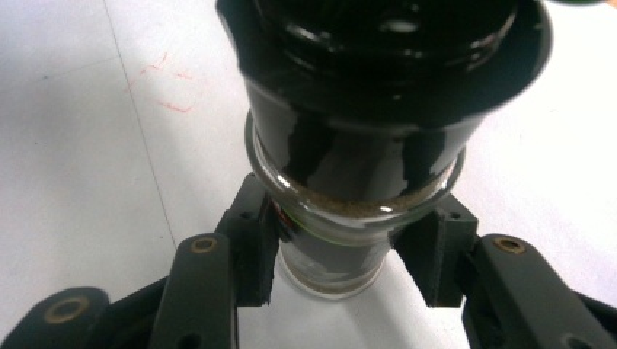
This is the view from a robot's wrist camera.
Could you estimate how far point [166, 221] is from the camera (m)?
Approximately 0.135 meters.

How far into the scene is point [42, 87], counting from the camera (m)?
Approximately 0.177 meters.

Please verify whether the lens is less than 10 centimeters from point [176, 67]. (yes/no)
No.

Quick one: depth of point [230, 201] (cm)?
Approximately 13.9 centimeters.

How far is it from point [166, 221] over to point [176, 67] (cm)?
Approximately 9.7 centimeters.

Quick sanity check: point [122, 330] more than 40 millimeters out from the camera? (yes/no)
Yes.

